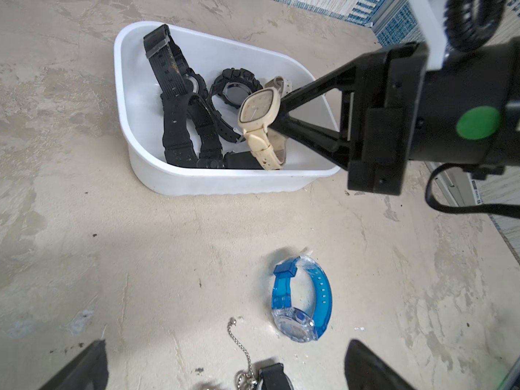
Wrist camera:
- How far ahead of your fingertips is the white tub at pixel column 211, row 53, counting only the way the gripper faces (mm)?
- 256 mm
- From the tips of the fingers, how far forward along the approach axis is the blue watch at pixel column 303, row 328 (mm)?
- 84 mm
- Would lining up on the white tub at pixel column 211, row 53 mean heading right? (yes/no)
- no
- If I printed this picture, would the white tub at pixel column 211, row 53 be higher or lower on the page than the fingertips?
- higher
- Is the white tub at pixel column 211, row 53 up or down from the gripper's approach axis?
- up
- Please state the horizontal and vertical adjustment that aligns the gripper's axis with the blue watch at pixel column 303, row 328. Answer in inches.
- 2.6 in right; 3.7 in down
